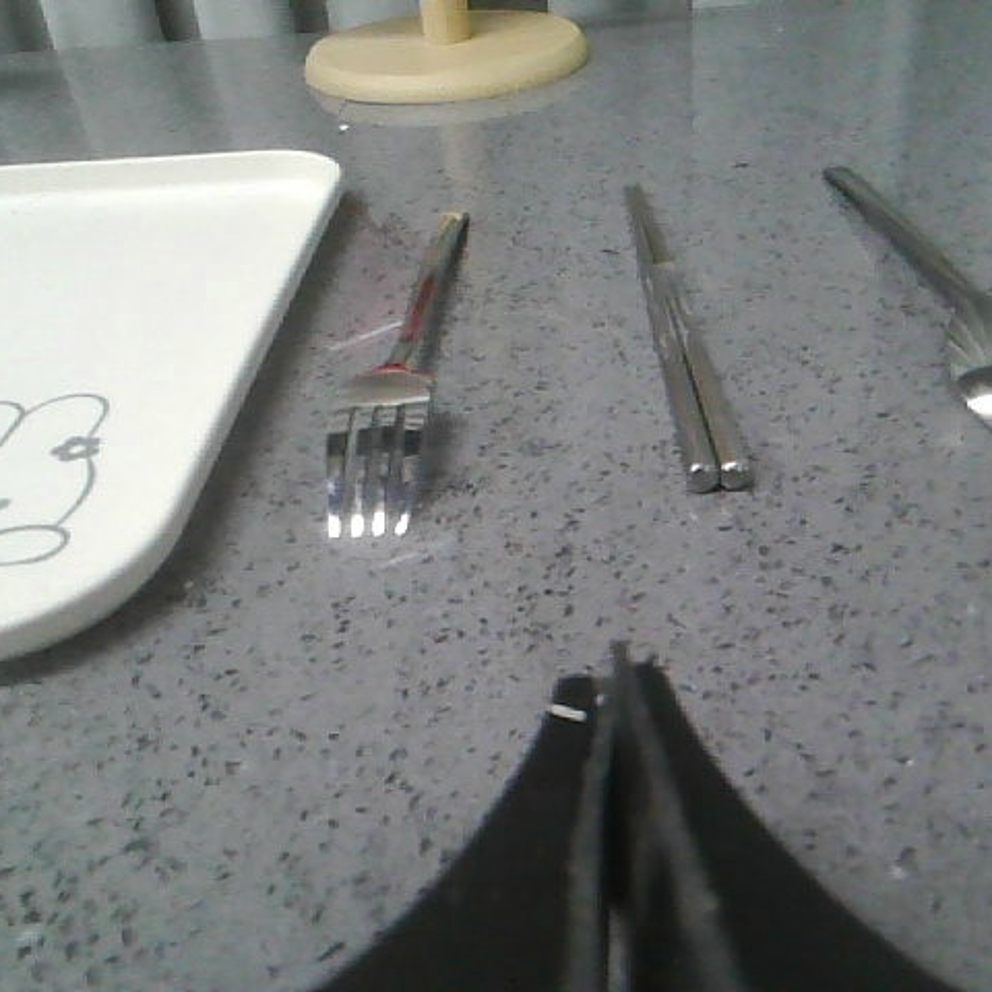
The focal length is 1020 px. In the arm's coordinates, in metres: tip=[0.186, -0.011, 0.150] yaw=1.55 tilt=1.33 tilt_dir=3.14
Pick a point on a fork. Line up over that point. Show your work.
Fork: at (393, 391)
Spot straight below the gripper: (652, 964)
Error right in the picture ≈ -0.055 m
Error up in the picture ≈ 0.134 m
Picture right, in the arm's axes = (cos(yaw), sin(yaw)) = (cos(1.55), sin(1.55)) = (0.021, 1.000)
Picture up, in the arm's axes = (-sin(yaw), cos(yaw)) = (-1.000, 0.021)
Move = error right * picture right + error up * picture up = -0.055 * (0.021, 1.000) + 0.134 * (-1.000, 0.021) = (-0.135, -0.052) m
New position = tip + move = (0.186, -0.011) + (-0.135, -0.052) = (0.051, -0.063) m
Distance to move = sqrt((-0.135)^2 + (-0.052)^2) = 0.145 m
Lined up before the move (within 0.02 m)? 0.145 >= 0.02, so no
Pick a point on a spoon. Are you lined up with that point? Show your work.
Spoon: at (986, 308)
Spot straight below the gripper: (652, 964)
Error right in the picture ≈ 0.103 m
Error up in the picture ≈ 0.185 m
Picture right, in the arm's axes = (cos(yaw), sin(yaw)) = (cos(1.55), sin(1.55)) = (0.021, 1.000)
Picture up, in the arm's axes = (-sin(yaw), cos(yaw)) = (-1.000, 0.021)
Move = error right * picture right + error up * picture up = 0.103 * (0.021, 1.000) + 0.185 * (-1.000, 0.021) = (-0.183, 0.107) m
New position = tip + move = (0.186, -0.011) + (-0.183, 0.107) = (0.003, 0.096) m
Distance to move = sqrt((-0.183)^2 + 0.107^2) = 0.212 m
Lined up (within 0.02 m)? 0.212 >= 0.02, so no
